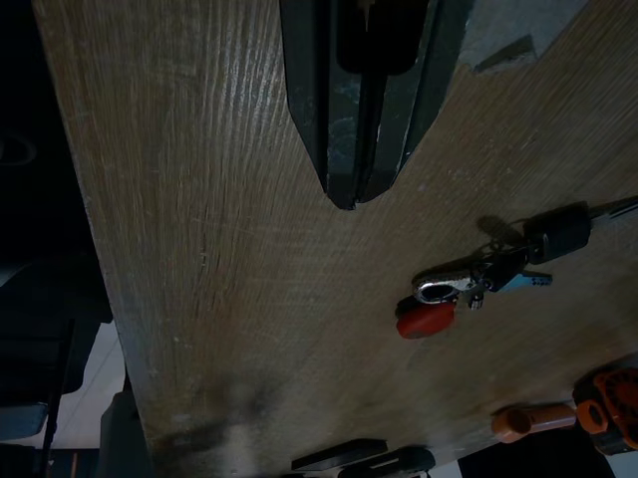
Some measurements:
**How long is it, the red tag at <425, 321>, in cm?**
3.9 cm.

